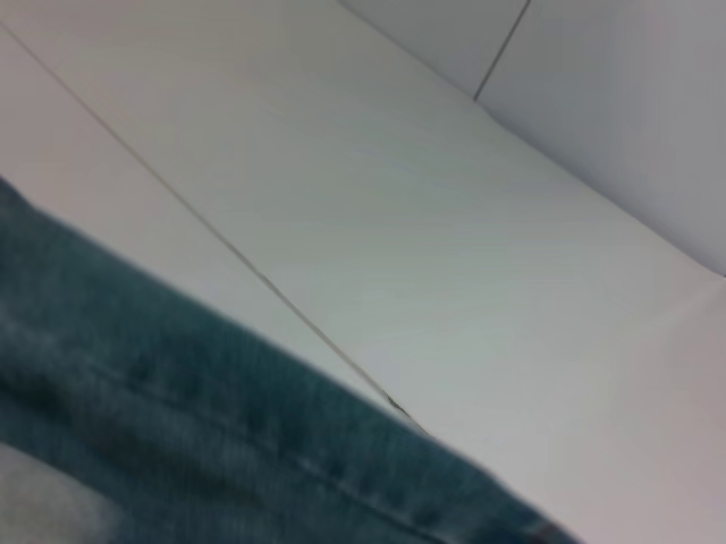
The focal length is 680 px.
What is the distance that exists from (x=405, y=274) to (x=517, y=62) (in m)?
0.440

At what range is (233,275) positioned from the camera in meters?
0.417

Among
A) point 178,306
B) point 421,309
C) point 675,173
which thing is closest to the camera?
point 178,306

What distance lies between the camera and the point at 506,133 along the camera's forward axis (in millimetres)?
910

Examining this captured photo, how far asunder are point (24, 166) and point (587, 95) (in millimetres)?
617

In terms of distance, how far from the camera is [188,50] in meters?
0.687

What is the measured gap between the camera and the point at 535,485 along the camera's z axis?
0.378 metres

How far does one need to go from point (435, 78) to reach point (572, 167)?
8.93 inches

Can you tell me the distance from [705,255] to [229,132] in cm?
53.2

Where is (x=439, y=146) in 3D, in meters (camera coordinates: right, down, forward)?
(0.078, -0.144, 0.776)

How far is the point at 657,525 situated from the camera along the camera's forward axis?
0.396 metres

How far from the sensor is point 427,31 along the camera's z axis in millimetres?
925

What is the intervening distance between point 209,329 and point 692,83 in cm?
57.3

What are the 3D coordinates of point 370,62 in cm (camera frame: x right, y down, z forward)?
(0.0, -28.3, 92.6)

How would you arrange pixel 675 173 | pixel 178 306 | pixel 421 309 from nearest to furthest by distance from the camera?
pixel 178 306 < pixel 421 309 < pixel 675 173

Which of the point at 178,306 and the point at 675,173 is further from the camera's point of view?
the point at 675,173

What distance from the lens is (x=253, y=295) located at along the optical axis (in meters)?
0.410

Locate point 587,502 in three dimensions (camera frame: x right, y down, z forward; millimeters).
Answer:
(120, 127, 385)

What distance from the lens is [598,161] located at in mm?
819

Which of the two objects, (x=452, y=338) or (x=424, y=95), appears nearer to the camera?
(x=452, y=338)

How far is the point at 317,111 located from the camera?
2.300ft

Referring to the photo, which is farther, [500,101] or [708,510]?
[500,101]

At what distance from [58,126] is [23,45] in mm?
124
